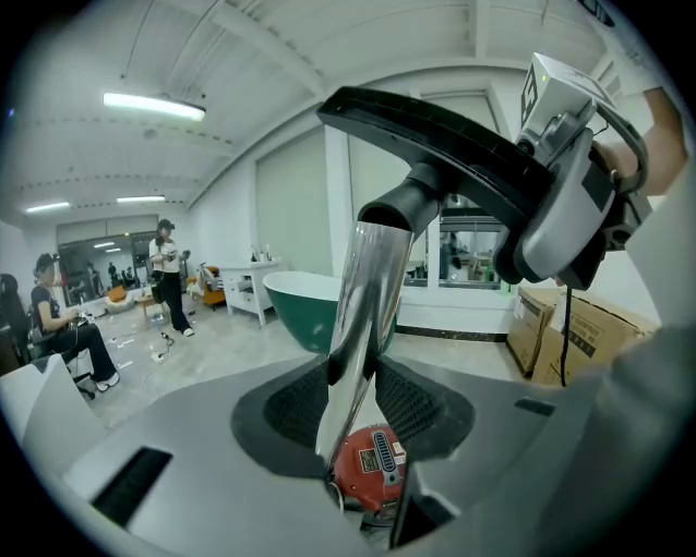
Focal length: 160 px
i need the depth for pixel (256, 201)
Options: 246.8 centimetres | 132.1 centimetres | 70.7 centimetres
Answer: 246.8 centimetres
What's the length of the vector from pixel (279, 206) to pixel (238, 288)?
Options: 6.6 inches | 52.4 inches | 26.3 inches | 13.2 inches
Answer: 52.4 inches
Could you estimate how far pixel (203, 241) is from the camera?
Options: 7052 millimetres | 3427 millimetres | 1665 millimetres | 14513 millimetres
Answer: 3427 millimetres
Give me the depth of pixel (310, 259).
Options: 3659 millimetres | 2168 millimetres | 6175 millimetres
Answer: 2168 millimetres
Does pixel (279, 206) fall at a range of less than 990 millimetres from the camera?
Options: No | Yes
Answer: No
